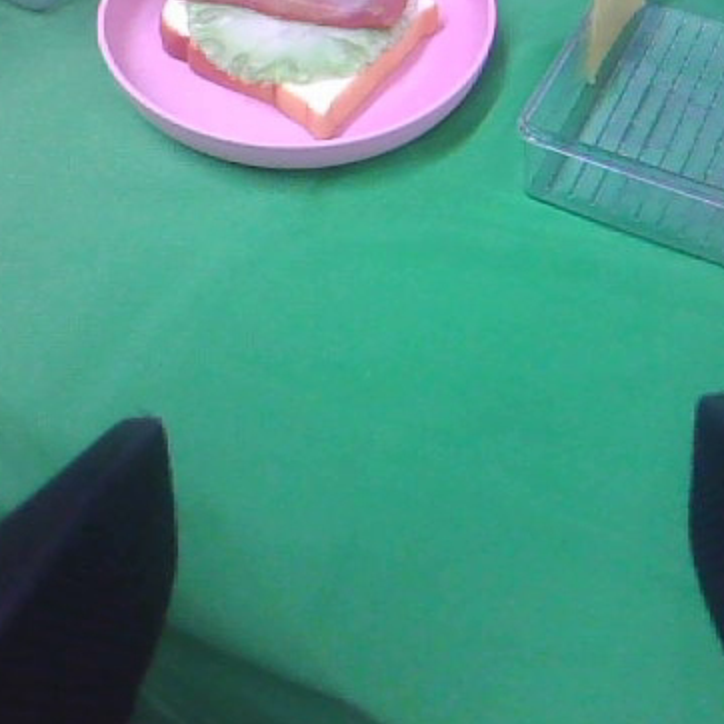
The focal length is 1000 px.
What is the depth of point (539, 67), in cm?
53.6
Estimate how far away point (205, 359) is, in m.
0.411
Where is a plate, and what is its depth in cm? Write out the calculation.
Position in the image: (215, 121)
Edges: (99, 31), (493, 31)
Size in the image = 493 − 99 = 394 px
Real size ≈ 20.1 cm
Distance = focal length × real size / size in the image = 1000 × 20.1 / 394 = 51.0 cm
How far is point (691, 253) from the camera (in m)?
0.449
